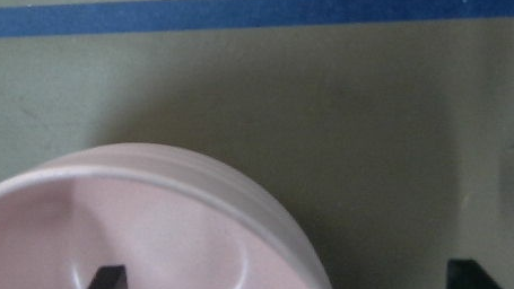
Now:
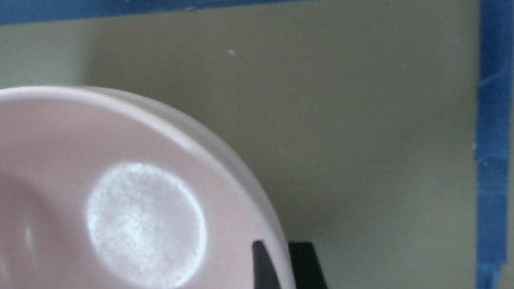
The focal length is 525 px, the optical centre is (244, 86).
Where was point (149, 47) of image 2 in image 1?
out of view
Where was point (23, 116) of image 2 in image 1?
out of view
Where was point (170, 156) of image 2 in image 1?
out of view
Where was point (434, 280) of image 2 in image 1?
out of view
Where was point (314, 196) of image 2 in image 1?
out of view
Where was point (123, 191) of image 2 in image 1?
out of view
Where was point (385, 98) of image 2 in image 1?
out of view
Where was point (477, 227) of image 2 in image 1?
out of view
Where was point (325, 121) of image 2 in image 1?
out of view
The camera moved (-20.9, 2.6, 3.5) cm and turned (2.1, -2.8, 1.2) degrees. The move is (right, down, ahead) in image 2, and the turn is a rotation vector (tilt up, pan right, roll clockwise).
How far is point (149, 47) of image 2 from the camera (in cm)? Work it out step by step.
Match in image 1: out of view, so can't triangulate
Depth by eye ≈ 18.4 cm
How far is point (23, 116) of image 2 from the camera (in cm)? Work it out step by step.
Match in image 1: out of view, so can't triangulate
Depth by eye ≈ 16.7 cm
